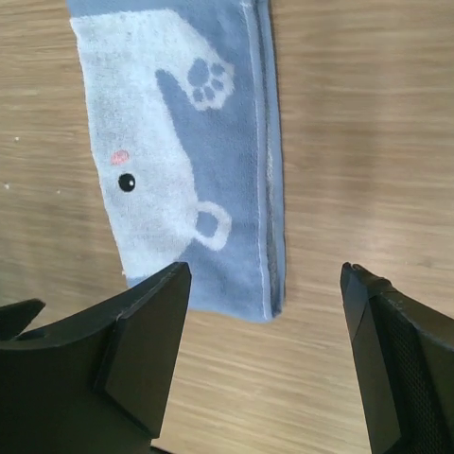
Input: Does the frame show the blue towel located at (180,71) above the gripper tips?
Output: yes
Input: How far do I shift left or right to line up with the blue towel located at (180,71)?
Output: 5.7cm to the left
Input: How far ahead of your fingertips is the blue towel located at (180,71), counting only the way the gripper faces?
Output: 14.8cm
